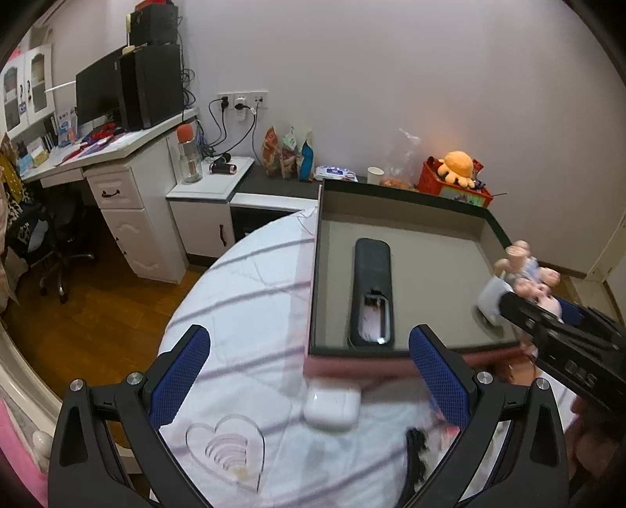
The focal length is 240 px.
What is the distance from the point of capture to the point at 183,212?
94.3 centimetres

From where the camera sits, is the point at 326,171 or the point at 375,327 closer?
the point at 375,327

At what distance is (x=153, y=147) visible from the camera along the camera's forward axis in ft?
2.383

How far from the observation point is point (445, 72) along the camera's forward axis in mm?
687

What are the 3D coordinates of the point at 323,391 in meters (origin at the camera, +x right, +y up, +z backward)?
(0.013, -0.105, -0.168)

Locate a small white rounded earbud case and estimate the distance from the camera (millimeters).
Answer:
[331,405], 159 millimeters

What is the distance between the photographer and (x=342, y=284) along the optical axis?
0.853 ft

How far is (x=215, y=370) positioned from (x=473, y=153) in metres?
1.340

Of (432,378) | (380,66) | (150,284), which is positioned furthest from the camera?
(150,284)

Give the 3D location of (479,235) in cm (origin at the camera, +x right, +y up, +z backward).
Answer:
(28.9, 3.7, -32.8)

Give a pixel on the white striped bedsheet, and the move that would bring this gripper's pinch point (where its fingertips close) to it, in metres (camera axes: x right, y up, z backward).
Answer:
(243, 281), offset (-0.069, 0.008, -0.125)

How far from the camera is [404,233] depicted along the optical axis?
0.329 metres

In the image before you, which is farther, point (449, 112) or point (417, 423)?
point (449, 112)

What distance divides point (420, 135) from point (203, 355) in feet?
3.894

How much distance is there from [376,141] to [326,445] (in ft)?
3.733

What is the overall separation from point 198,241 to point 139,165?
0.481m

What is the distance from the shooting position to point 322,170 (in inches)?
42.36

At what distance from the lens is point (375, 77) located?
2.579 ft

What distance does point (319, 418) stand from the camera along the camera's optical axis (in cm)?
15.4
